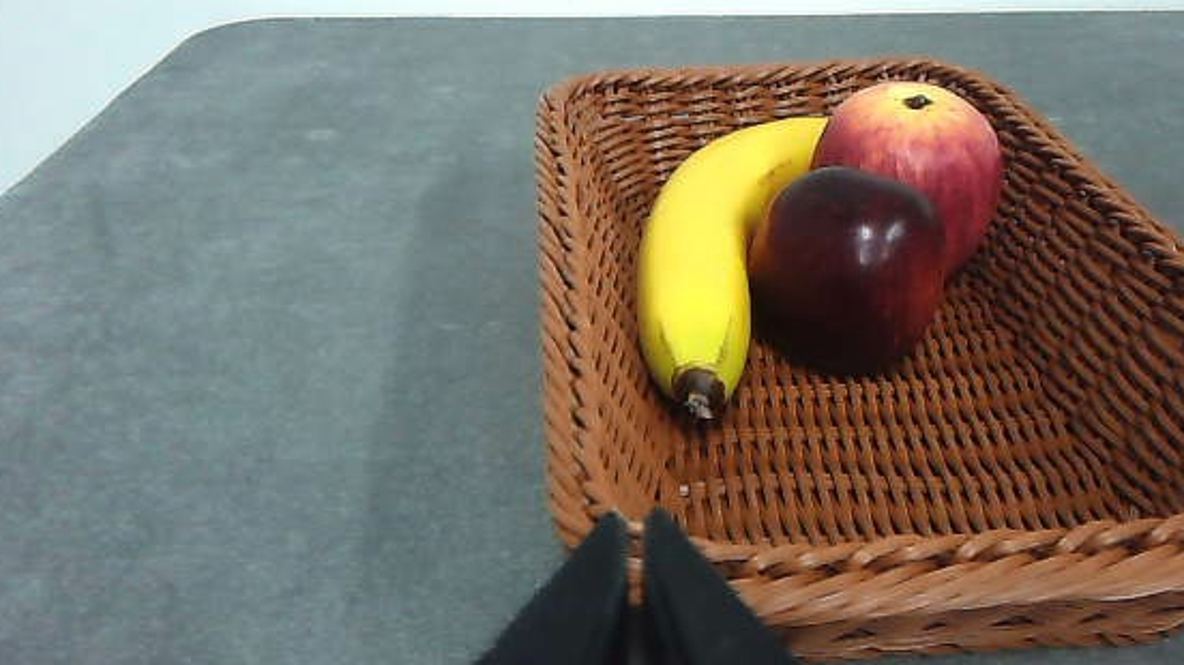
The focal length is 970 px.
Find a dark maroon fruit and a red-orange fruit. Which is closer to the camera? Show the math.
Dark maroon fruit: at (850, 264), depth: about 29.8 cm
Red-orange fruit: at (919, 151), depth: about 33.4 cm
Depths: 29.8 < 33.4
Closer to the camera: dark maroon fruit
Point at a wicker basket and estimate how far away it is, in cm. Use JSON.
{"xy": [921, 541], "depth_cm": 19.4}
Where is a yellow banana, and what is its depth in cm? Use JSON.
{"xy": [704, 249], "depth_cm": 31.7}
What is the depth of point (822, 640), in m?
0.229
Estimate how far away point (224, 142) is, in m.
0.519
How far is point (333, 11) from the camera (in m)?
0.705
